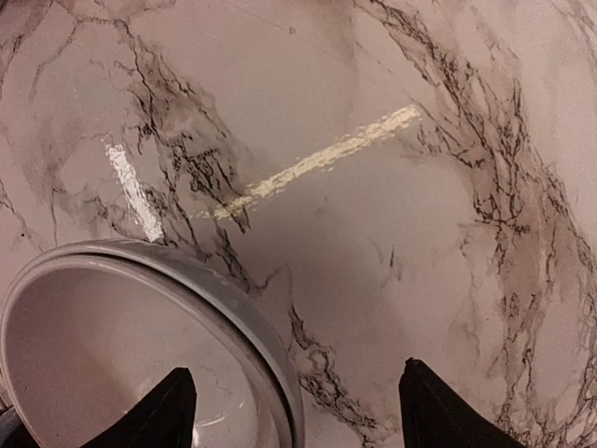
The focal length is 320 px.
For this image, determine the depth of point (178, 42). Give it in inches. Maybe 5.2 in.
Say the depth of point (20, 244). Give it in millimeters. 144 mm, roughly.
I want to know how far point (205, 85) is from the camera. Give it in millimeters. Approximately 134 mm.
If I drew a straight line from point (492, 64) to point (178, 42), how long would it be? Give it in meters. About 0.156 m, straight-line.
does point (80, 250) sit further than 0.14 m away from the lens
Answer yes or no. No.
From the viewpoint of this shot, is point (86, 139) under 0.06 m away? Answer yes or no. No.
